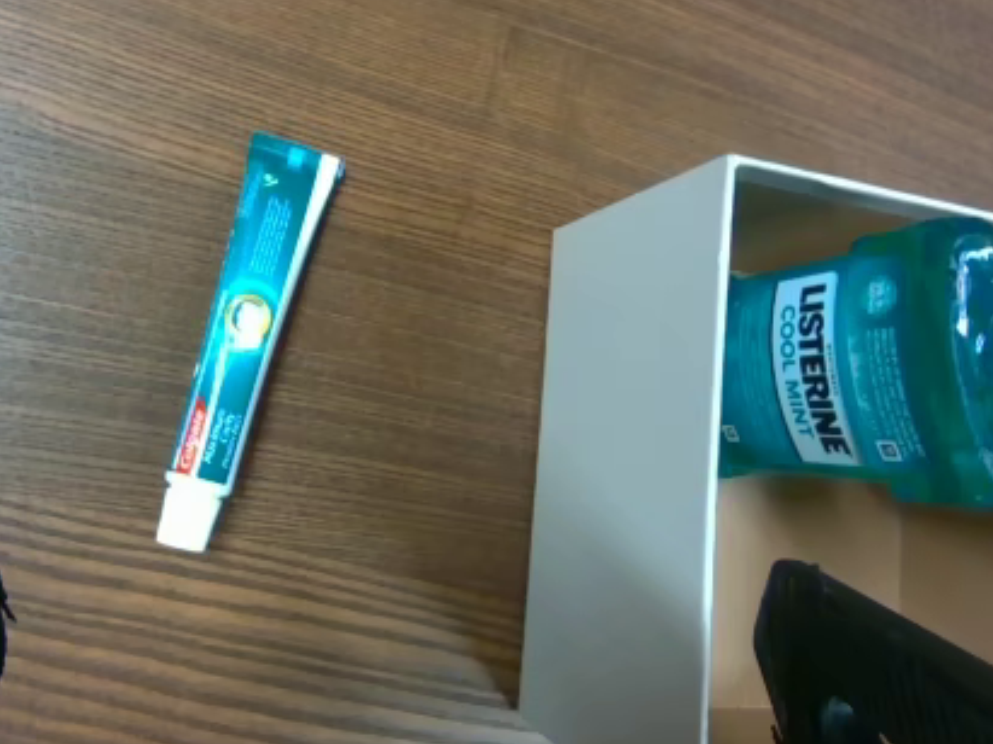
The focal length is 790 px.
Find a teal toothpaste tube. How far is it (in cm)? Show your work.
Location: (291, 172)
Edges: (198, 548), (300, 145)
Size in pixels = √((300 - 198)² + (548 - 145)²) = 416 px
Actual size ≈ 14.1 cm
Depth = focal length · actual size / size in pixels = 790 · 14.1 / 416 = 26.8 cm
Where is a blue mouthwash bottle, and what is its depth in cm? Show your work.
Location: (870, 392)
Edges: (885, 482), (897, 231)
Size in pixels = √((897 - 885)² + (482 - 231)²) = 251 px
Actual size ≈ 6.9 cm
Depth = focal length · actual size / size in pixels = 790 · 6.9 / 251 = 21.7 cm
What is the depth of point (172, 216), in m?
0.272
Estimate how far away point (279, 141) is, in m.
0.280
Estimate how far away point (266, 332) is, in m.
0.260
